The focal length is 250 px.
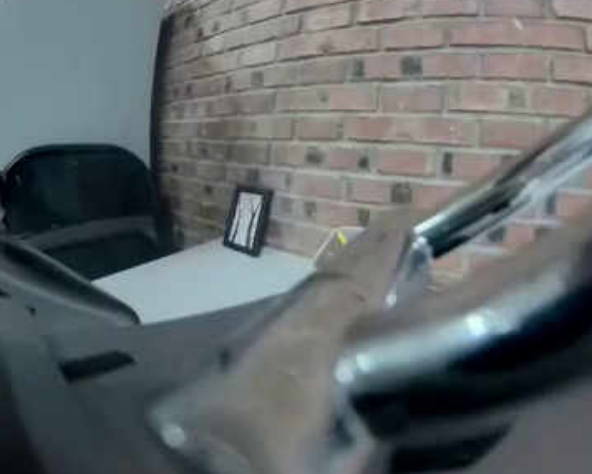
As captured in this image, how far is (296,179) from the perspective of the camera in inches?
21.17

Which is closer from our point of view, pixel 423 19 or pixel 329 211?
pixel 423 19

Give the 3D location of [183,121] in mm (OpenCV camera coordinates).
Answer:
(-366, -332, 724)

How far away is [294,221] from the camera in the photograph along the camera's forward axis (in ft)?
1.886

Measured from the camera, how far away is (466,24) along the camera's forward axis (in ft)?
0.797

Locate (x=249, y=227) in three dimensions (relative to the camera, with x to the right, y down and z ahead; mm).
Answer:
(-107, -19, 601)

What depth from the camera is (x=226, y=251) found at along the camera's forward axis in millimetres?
621

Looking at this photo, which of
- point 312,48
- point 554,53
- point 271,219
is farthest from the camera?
point 271,219

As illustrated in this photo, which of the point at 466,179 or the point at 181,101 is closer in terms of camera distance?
the point at 466,179

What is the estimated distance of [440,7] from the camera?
254mm

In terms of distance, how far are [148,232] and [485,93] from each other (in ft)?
3.002

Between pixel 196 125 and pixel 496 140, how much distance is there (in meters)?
0.752

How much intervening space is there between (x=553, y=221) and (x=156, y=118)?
114.2cm

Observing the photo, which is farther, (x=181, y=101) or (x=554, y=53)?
(x=181, y=101)

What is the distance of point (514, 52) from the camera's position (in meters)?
0.219

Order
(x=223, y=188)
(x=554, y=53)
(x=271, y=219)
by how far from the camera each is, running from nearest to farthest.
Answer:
1. (x=554, y=53)
2. (x=271, y=219)
3. (x=223, y=188)

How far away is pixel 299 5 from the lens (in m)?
0.399

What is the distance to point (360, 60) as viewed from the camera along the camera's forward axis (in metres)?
0.371

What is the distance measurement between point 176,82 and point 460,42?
819 millimetres

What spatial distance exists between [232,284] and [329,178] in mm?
274

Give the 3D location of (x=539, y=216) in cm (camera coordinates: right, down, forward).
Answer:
(38.9, -0.6, 29.1)

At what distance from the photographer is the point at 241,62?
53.2 centimetres

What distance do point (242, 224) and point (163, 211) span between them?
1.579ft
